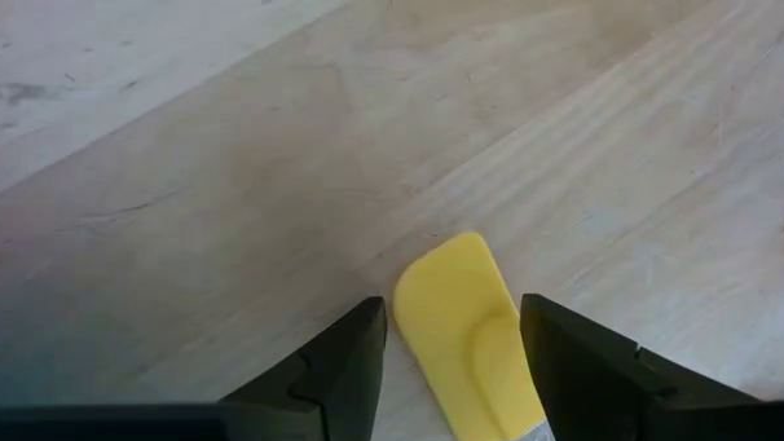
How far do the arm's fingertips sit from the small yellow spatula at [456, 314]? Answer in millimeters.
6 millimeters
